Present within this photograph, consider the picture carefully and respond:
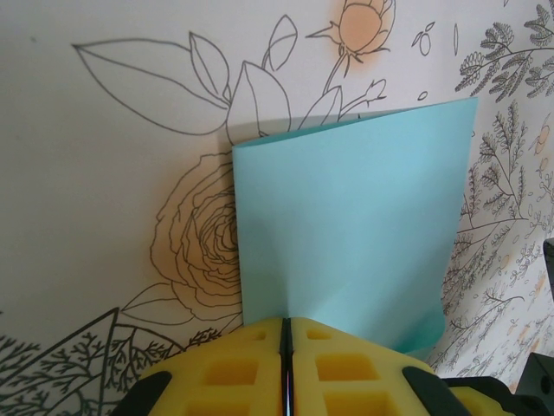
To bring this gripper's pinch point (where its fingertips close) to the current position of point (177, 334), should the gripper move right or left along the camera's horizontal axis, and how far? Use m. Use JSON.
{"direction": "left", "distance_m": 0.025}

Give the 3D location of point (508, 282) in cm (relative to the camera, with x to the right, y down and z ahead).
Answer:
(13.7, 4.4, 20.0)

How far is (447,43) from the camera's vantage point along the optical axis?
0.314 feet

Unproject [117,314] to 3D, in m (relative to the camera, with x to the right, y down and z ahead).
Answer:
(-0.032, 0.020, 0.065)

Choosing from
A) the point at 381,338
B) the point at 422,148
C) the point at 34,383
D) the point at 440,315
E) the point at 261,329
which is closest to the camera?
the point at 34,383

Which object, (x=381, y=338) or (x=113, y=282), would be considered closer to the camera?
(x=113, y=282)

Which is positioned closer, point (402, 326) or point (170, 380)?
point (170, 380)

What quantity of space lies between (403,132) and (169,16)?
69mm

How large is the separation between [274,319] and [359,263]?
0.108 ft

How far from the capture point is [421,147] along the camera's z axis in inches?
4.09

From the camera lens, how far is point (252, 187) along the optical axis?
0.072 meters

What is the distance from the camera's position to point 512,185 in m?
0.156

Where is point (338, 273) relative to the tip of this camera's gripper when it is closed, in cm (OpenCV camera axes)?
(1.5, -1.5, 0.6)

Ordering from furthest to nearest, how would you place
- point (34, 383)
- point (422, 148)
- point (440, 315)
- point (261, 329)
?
point (440, 315)
point (422, 148)
point (261, 329)
point (34, 383)

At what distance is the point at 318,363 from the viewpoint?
6.9 centimetres

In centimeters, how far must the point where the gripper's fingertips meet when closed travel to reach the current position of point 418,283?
6.5

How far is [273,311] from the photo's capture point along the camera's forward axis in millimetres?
89

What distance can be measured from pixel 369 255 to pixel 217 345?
0.055 metres

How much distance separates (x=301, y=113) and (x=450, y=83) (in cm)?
5.8

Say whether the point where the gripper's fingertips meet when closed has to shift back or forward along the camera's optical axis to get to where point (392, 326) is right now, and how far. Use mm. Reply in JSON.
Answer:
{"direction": "forward", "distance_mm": 38}

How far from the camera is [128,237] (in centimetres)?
6.1

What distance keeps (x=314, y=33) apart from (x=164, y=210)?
47 mm

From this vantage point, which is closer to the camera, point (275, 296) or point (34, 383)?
point (34, 383)

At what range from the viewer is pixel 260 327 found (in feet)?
0.273

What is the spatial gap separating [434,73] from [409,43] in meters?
0.015

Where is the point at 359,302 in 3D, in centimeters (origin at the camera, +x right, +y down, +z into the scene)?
(2.7, 3.1, 11.2)

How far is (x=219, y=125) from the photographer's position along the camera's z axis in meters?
0.064
